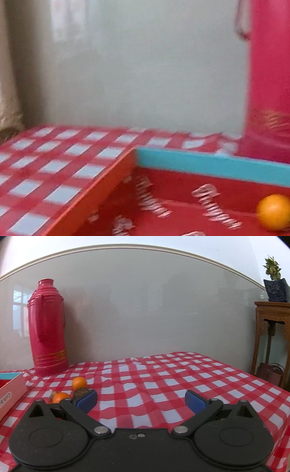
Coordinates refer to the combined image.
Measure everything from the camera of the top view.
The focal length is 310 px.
Query: If I'm looking through this camera, how far away is point (229, 48)?
Result: 19.8 inches.
Query: In this photo, does the red box seen at (71, 216) lie less than 4 inches from the point the shot was taken from? Yes or no?
Result: No.
Query: If you measured from the camera, would point (44, 167) or point (217, 55) be closer?
Result: Point (44, 167) is closer to the camera.
Query: Give me the range from the camera to point (260, 221).
Result: 10.1 inches or so.
Query: Of point (183, 104) and point (12, 47), which one is farther from the camera?
Result: My answer is point (12, 47).
Query: Tell me the distance from the viewpoint to point (276, 134).
Result: The camera is 14.6 inches from point (276, 134).
